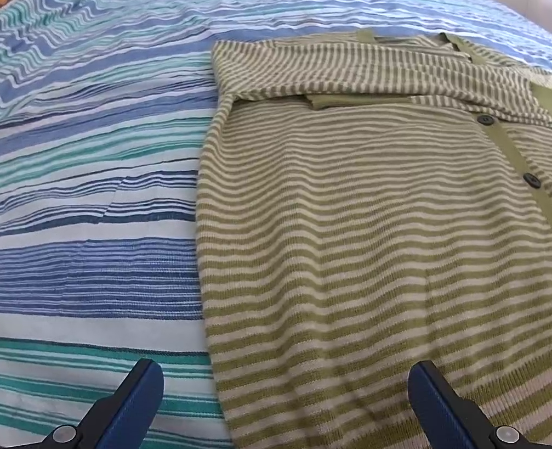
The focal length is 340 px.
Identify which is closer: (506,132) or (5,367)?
(5,367)

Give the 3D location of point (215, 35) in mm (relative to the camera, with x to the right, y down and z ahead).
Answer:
(-88, -280, 437)

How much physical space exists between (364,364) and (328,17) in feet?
1.720

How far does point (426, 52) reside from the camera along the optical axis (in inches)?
13.60

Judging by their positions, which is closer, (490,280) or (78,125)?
(490,280)

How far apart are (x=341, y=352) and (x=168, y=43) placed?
0.499 metres

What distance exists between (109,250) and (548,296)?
0.230 meters

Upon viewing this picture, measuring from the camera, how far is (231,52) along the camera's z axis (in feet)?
1.165

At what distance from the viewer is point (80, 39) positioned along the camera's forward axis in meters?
0.564

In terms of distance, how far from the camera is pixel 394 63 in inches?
12.30

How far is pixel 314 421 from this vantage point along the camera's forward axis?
0.104 m

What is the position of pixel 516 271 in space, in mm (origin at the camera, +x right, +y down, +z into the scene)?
(118, 19, 134)

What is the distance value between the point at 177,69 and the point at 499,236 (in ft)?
1.196

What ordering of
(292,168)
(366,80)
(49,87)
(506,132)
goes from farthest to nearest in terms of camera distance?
(49,87), (366,80), (506,132), (292,168)

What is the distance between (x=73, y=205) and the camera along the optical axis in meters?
0.199

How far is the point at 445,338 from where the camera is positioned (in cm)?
12.0

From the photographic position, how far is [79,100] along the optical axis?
33.7 centimetres

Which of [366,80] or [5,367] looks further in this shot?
[366,80]

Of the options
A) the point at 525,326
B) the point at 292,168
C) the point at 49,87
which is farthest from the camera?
the point at 49,87

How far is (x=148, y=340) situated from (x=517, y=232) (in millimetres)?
194

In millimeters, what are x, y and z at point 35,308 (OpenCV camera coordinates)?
(-131, 40, 145)

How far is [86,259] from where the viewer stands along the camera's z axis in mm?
165

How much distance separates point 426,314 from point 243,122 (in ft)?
0.617
